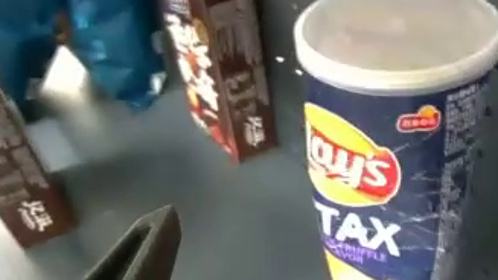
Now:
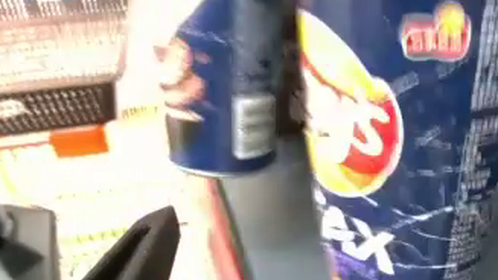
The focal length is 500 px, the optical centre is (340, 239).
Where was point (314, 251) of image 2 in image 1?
out of view
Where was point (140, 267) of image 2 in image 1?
on the gripper
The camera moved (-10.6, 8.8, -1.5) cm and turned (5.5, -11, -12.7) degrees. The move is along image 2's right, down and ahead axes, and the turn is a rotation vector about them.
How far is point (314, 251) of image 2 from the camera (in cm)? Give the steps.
Same point in image 1: out of view, so can't triangulate
Estimated depth ≈ 35.3 cm
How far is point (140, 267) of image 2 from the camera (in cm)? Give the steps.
Same point in image 1: it moves with the camera, so can't triangulate
Estimated depth ≈ 9.8 cm
